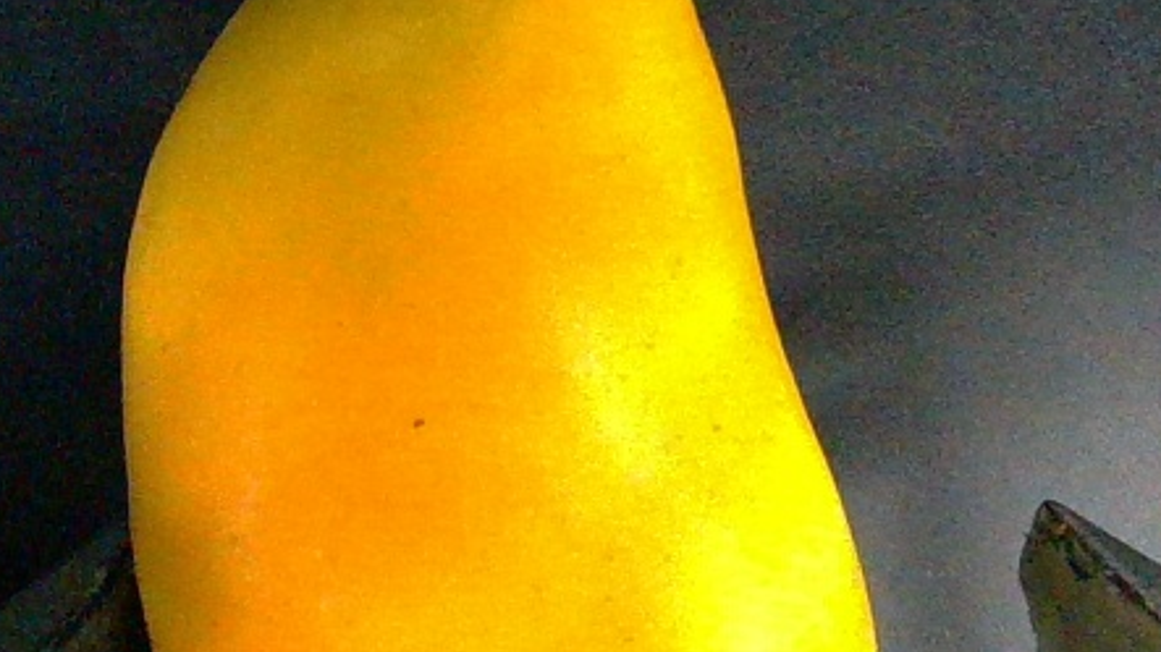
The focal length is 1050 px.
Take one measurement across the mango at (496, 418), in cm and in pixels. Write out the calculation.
True span ≈ 5.3 cm
Edges: (128, 487), (788, 365)
Apparent span = √((788 - 128)² + (487 - 365)²) = 671 px
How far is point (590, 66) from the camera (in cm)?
7.5
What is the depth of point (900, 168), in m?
0.121
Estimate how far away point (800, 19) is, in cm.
12.1
